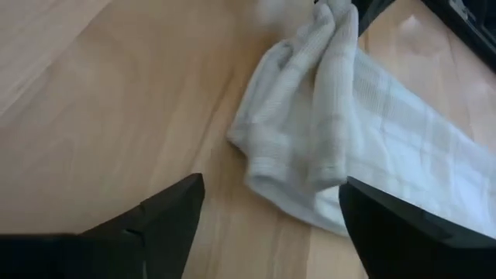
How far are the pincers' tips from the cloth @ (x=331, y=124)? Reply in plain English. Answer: The fingertips are 3.8 cm from the cloth @ (x=331, y=124).
